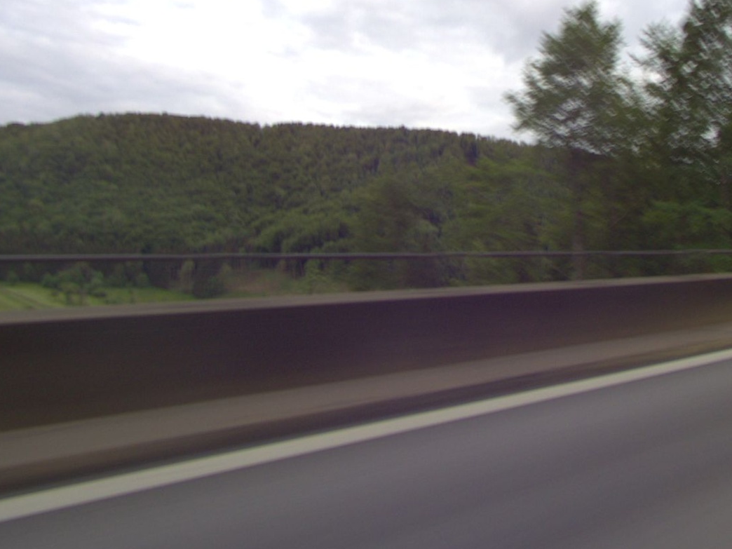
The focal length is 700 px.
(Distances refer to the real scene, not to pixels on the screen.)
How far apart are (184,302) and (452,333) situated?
2.69m

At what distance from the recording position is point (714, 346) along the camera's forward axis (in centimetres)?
877

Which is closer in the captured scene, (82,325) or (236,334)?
(82,325)

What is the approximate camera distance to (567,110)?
47.4 metres

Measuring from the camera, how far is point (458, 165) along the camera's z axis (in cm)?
5614

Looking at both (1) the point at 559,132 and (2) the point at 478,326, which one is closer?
(2) the point at 478,326

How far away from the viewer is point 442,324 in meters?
6.96

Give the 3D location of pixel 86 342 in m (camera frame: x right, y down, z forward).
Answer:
(-1.92, 0.44, 5.08)

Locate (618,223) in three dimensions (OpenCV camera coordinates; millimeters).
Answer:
(17617, -3371, 46872)

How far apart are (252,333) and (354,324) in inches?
39.6

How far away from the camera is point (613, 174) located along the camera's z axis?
54.0 m

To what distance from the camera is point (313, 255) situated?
20.7ft

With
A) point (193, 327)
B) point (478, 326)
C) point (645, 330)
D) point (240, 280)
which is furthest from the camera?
point (645, 330)

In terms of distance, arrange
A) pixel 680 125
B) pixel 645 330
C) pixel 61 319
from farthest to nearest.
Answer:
pixel 680 125 > pixel 645 330 > pixel 61 319

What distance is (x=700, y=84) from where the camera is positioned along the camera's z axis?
148 ft

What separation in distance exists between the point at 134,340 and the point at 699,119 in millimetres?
49482

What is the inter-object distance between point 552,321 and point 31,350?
535cm

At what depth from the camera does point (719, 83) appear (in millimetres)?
41052

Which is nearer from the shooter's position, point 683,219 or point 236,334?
point 236,334

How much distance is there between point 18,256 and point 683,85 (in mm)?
53427

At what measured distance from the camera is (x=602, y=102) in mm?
48808

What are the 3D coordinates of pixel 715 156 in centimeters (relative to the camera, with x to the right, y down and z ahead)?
(2429, -787, 4597)

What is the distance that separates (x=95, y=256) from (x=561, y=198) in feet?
156
